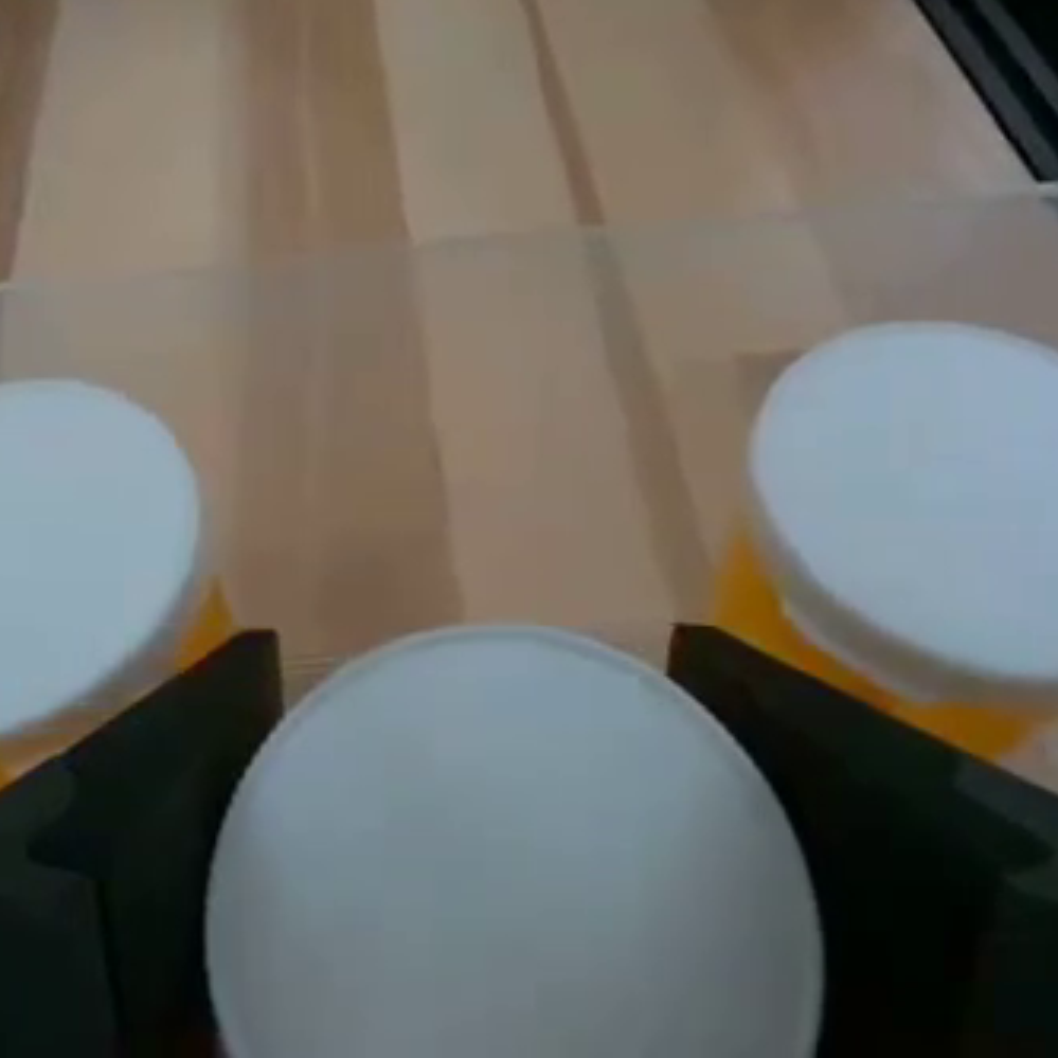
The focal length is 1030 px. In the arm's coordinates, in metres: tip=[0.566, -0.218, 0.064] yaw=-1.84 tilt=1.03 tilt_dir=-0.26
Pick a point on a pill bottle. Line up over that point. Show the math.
Pill bottle: at (516, 837)
Going straight down, the gripper lands at: (473, 862)
Offset right in the picture ≈ -0.001 m
Offset up in the picture ≈ -0.028 m, ignoring height (the point only appears above the landing spot because of the viewpoint)
Picture right, in the arm's axes = (cos(yaw), sin(yaw)) = (cos(-1.84), sin(-1.84)) = (-0.266, -0.964)
Picture up, in the arm's axes = (-sin(yaw), cos(yaw)) = (0.964, -0.266)
Move = offset right · picture right + offset up · picture up = -0.001 · (-0.266, -0.964) + (-0.028) · (0.964, -0.266) = (-0.027, 0.008) m
New position = tip + move = (0.566, -0.218) + (-0.027, 0.008) = (0.539, -0.210) m
Distance to move = √((-0.027)² + 0.008²) = 0.028 m
Lined up to begin with (within 0.02 m)? 0.028 ≥ 0.02, so no
